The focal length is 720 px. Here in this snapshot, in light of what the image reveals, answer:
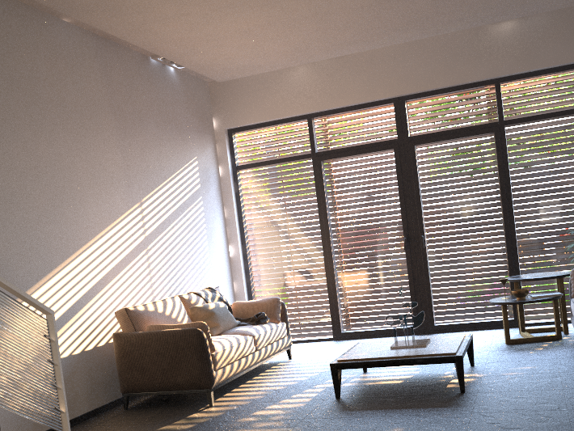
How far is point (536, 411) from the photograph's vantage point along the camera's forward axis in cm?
463

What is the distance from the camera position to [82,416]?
19.5 ft

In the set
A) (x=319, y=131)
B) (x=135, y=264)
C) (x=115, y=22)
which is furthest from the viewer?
(x=319, y=131)

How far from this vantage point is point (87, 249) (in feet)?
21.1

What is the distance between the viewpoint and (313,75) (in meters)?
9.14

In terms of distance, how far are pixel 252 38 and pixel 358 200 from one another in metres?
2.61

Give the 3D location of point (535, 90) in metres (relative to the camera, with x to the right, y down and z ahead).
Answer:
(2.85, -1.41, 8.49)

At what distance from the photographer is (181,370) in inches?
235

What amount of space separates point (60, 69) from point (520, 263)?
5512 millimetres

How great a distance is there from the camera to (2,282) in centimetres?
393

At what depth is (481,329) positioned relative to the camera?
338 inches

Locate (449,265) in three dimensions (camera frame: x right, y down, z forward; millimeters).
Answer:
(1976, 615, 8775)

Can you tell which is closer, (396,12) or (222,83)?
(396,12)

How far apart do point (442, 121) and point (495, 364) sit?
3461mm

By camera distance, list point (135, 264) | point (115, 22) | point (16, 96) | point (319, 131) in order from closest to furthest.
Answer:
point (16, 96) < point (115, 22) < point (135, 264) < point (319, 131)

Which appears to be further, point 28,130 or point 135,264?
point 135,264

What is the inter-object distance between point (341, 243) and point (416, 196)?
1.12 meters

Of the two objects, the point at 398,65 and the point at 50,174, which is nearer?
the point at 50,174

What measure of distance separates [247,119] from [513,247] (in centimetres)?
368

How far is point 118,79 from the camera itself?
7385 mm

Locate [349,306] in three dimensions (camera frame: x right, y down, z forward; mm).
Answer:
(805, 1174, 9156)

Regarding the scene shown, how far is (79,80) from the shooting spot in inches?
264

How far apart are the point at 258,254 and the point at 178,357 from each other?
3.67 m
